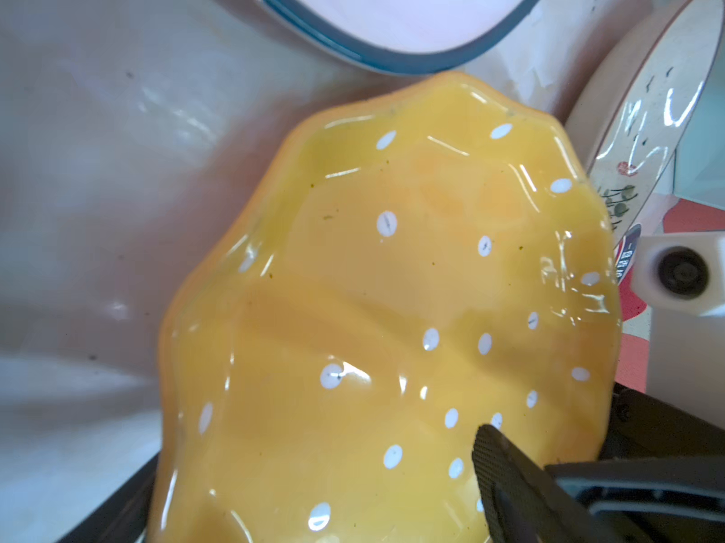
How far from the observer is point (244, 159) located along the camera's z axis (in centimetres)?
8.2

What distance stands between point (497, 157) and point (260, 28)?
9.9cm

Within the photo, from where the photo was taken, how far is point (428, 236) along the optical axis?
12.7 cm

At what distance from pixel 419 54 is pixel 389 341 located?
0.310 feet

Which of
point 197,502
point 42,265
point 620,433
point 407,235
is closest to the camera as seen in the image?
point 42,265

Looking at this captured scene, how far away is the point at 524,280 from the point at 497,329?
2.7 cm

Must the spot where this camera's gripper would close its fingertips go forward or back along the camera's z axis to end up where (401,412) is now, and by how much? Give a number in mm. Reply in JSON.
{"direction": "forward", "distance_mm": 44}

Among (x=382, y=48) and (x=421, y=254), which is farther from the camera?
(x=421, y=254)

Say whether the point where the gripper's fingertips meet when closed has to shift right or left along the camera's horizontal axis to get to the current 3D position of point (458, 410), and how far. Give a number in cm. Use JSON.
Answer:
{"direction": "right", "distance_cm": 5.5}

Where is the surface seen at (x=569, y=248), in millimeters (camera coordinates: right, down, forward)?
(104, -11, 162)

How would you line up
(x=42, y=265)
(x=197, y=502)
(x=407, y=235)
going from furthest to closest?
1. (x=407, y=235)
2. (x=197, y=502)
3. (x=42, y=265)

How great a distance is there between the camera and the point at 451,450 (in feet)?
0.515

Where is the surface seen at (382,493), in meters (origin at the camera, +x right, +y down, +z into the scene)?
(0.008, 0.094, 0.140)

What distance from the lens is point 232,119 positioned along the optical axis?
0.076 m

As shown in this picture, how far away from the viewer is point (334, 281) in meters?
0.109

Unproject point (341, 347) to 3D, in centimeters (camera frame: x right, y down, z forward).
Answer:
(-0.8, 2.7, 11.5)

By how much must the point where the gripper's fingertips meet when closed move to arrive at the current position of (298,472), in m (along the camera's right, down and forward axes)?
(-0.016, 0.022, 0.020)

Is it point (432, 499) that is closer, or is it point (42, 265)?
point (42, 265)

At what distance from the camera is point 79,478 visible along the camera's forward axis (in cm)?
9.0

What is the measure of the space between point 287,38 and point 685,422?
19.7 centimetres

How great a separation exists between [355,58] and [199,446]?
0.109 m

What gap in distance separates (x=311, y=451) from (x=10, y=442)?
87 mm

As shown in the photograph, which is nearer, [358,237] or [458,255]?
[358,237]

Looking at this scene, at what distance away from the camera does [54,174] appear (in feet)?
0.194

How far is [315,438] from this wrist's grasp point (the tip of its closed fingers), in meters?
0.026

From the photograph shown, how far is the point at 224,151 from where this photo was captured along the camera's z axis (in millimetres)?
78

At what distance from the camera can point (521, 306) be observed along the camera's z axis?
0.540ft
